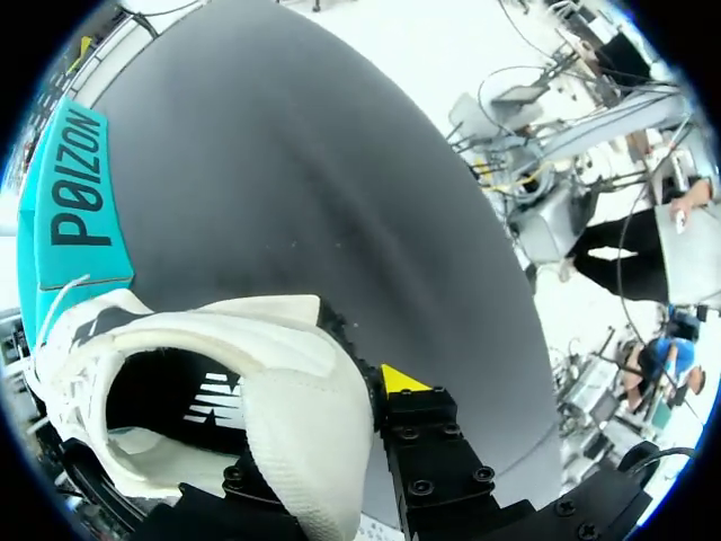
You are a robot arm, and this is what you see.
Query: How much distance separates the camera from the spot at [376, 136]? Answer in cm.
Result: It's about 21.2 cm away.
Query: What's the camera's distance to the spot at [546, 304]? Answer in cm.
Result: It's about 105.4 cm away.
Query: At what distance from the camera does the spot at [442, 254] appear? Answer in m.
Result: Its depth is about 0.222 m.
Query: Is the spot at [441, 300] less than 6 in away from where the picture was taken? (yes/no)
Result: no
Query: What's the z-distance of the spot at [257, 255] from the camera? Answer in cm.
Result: Maybe 21.1 cm.
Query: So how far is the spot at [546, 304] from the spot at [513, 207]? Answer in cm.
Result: My estimate is 64.2 cm.
